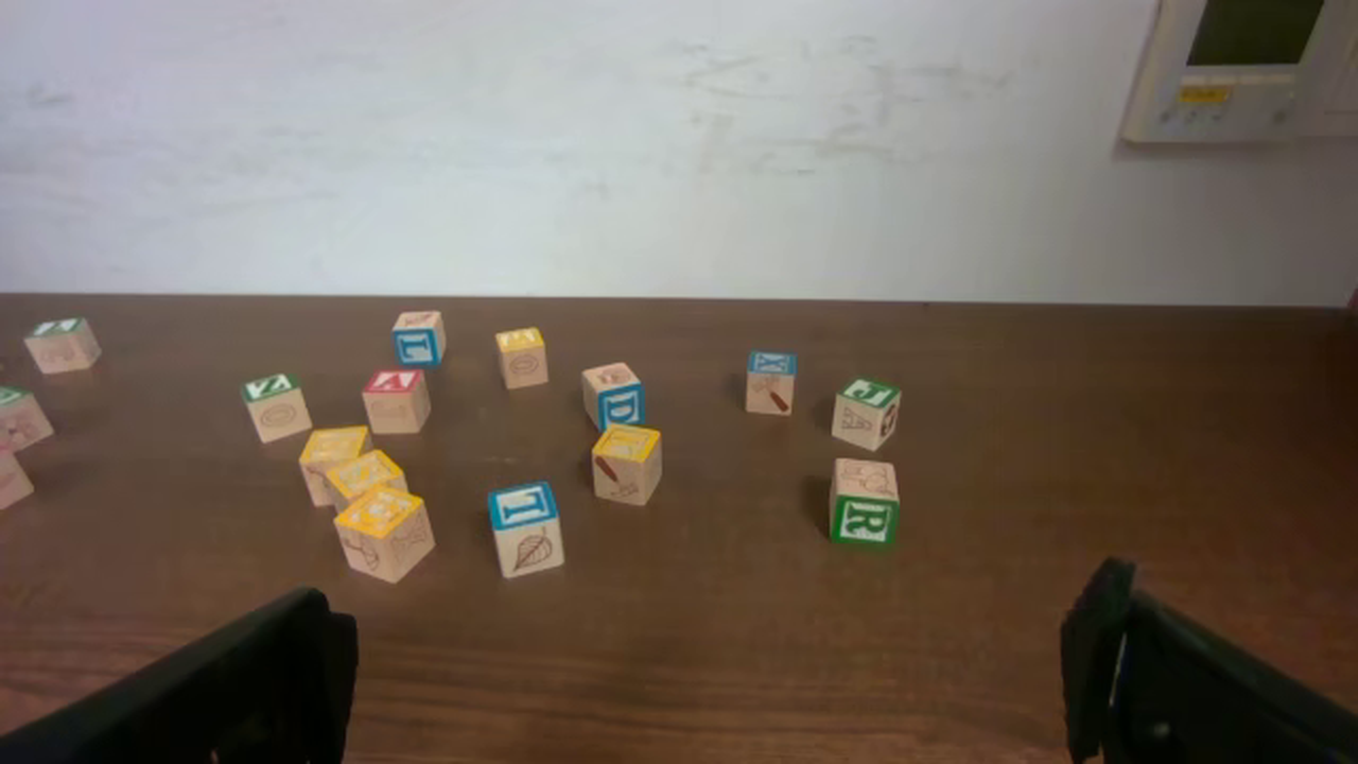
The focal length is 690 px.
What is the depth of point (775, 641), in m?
0.297
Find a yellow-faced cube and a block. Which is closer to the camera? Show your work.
Yellow-faced cube: pixel (342, 444), depth ~ 37.5 cm
Block: pixel (385, 529), depth ~ 31.8 cm
Comparison: 31.8 < 37.5
Answer: block
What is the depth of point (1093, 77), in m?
0.530
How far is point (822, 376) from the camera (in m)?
0.503
